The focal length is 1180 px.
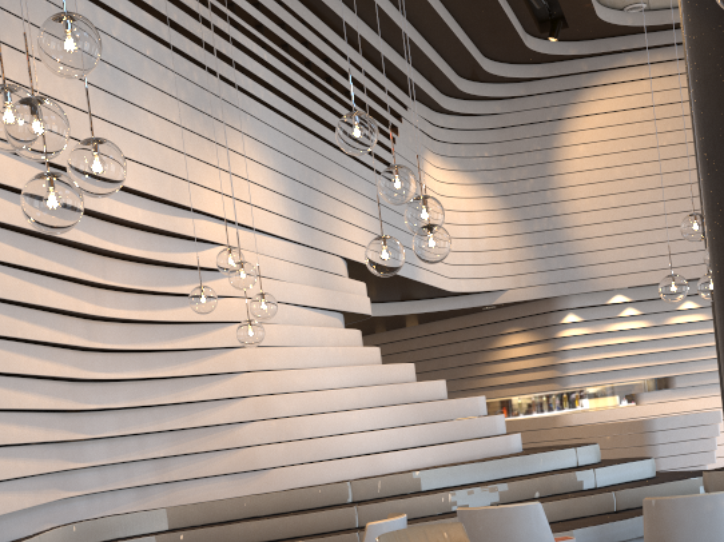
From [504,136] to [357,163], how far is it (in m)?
4.82

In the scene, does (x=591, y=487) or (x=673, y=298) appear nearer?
(x=673, y=298)

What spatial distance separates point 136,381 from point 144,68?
6.54ft

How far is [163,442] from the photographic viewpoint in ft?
26.6

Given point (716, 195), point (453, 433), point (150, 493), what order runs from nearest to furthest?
point (716, 195)
point (150, 493)
point (453, 433)

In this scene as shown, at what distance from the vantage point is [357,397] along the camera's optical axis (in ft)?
30.7

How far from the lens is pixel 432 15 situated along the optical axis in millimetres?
13349

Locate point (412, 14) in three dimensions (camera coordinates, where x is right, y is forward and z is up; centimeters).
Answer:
(53, 1322, 269)

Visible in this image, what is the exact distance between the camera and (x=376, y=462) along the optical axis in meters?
9.02

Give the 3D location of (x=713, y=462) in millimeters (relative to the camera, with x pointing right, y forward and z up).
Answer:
(4792, 15922, -2589)

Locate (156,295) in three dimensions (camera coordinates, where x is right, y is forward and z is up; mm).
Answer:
(-1356, 7851, -163)

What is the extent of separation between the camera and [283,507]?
849cm

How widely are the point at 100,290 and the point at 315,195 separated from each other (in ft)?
12.1

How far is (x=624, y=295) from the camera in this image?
645 inches

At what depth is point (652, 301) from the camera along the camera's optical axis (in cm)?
1664

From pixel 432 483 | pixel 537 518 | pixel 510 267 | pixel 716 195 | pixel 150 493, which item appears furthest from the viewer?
pixel 510 267

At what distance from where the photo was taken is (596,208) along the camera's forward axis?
640 inches

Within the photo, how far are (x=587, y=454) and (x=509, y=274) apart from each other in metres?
6.48

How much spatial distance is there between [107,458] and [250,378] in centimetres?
129

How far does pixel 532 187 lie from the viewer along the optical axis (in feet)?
53.6

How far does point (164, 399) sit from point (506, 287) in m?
8.83

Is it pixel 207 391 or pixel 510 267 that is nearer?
pixel 207 391

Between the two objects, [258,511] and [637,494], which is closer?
[258,511]
